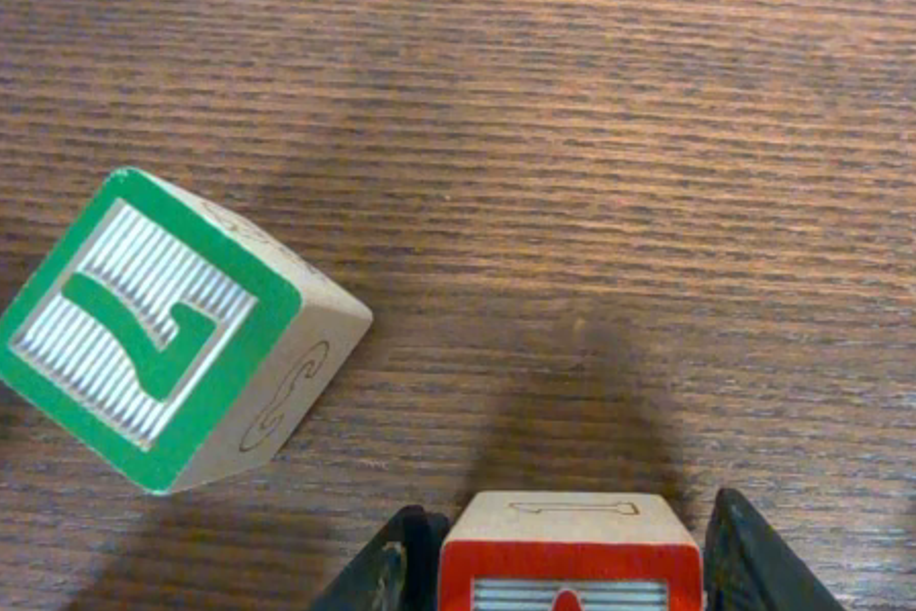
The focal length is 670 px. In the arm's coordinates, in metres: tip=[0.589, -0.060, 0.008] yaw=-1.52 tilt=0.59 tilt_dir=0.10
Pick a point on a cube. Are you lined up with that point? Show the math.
Cube: at (176, 334)
Where the gripper would land: (545, 540)
Offset right in the picture ≈ -0.045 m
Offset up in the picture ≈ 0.027 m
Picture right, in the arm's axes = (cos(yaw), sin(yaw)) = (cos(-1.52), sin(-1.52)) = (0.051, -0.999)
Picture up, in the arm's axes = (-sin(yaw), cos(yaw)) = (0.999, 0.051)
Move = offset right × picture right + offset up × picture up = -0.045 × (0.051, -0.999) + 0.027 × (0.999, 0.051) = (0.025, 0.046) m
New position = tip + move = (0.589, -0.060) + (0.025, 0.046) = (0.614, -0.014) m
Distance to move = √(0.025² + 0.046²) = 0.052 m
Lined up (within 0.02 m)? 0.052 ≥ 0.02, so no
